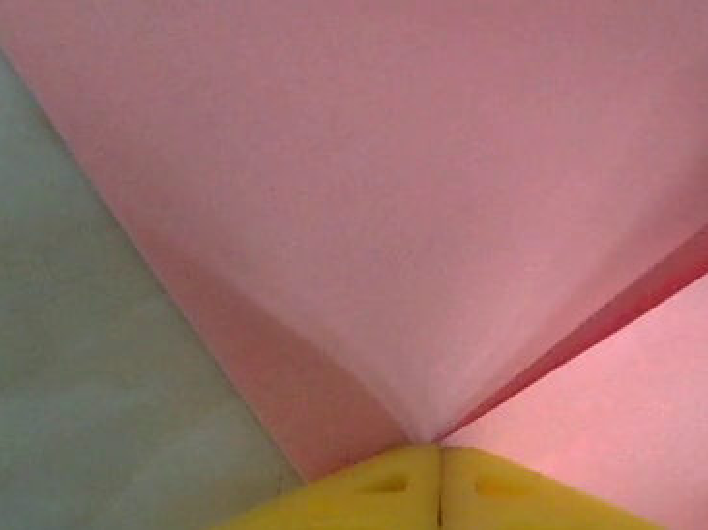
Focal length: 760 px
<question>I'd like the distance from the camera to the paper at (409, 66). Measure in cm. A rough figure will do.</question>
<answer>8</answer>
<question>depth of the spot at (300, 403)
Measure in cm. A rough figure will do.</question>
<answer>9</answer>
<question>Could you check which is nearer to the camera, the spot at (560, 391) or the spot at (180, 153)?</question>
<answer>spot at (180, 153)</answer>
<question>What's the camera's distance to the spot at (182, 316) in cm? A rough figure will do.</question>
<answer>8</answer>
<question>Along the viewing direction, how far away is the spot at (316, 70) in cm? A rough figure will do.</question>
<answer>7</answer>
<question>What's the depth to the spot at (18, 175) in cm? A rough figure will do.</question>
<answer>7</answer>
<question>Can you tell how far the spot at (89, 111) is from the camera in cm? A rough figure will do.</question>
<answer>7</answer>
